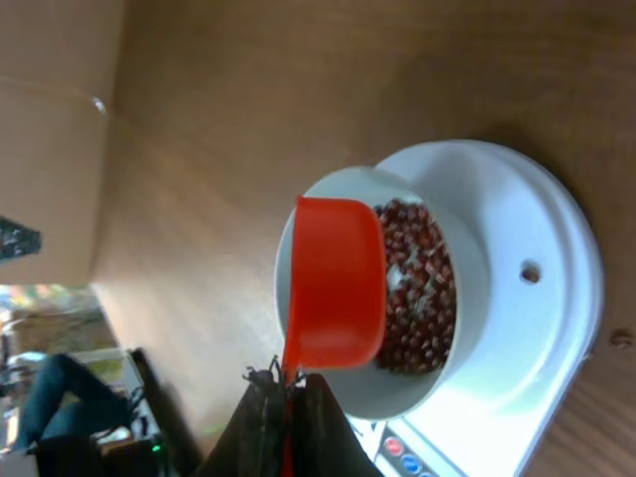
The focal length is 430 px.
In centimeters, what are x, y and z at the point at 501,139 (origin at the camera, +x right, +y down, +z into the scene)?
(10.1, -5.4, 24.1)

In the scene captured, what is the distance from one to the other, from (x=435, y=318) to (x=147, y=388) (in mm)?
568

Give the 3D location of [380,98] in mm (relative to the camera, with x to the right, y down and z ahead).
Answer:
(44, -100, 308)

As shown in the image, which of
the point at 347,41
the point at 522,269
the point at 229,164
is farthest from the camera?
the point at 229,164

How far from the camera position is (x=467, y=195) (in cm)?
21.2

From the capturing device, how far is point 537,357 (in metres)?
0.19

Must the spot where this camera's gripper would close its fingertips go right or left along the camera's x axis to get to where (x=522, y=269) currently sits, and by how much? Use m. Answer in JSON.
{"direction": "right", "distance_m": 0.094}

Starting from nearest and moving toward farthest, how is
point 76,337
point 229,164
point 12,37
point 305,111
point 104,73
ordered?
point 305,111
point 229,164
point 12,37
point 104,73
point 76,337

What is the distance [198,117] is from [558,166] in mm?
431

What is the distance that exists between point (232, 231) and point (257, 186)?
0.07 metres

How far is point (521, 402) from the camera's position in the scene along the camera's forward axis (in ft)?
0.68

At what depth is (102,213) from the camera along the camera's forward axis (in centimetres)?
86.3

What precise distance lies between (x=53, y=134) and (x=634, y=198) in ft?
2.96

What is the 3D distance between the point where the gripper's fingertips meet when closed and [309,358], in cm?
2.3

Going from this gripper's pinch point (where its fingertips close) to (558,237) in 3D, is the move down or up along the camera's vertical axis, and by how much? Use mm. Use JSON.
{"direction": "up", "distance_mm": 35}

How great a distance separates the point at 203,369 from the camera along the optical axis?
1.655ft

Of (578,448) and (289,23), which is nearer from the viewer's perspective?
(578,448)

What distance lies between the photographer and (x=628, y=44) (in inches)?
7.83

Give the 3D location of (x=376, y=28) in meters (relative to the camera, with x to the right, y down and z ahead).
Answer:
(0.042, -0.152, 0.312)

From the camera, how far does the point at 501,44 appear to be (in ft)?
0.80

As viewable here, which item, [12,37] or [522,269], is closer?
[522,269]

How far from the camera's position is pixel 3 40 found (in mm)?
694

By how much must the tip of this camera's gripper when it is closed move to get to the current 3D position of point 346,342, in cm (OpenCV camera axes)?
(1.2, -0.6, 2.3)

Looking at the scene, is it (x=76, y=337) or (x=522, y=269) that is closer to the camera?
(x=522, y=269)

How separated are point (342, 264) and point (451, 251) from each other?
2.82 inches

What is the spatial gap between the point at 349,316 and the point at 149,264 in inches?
23.65

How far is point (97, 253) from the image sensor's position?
2.929 ft
